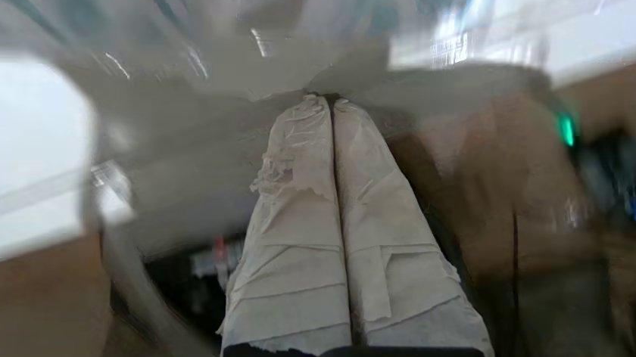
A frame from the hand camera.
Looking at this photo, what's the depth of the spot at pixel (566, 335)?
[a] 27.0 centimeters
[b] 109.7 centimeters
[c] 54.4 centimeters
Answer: [b]
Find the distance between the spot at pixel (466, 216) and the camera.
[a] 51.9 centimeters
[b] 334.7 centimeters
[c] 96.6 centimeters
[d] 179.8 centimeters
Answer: [c]
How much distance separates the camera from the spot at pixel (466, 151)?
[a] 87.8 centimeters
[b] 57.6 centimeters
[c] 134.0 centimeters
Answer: [a]
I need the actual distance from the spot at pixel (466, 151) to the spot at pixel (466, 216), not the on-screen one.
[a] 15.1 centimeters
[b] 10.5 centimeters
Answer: [a]
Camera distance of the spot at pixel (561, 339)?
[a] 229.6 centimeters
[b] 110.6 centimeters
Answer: [b]
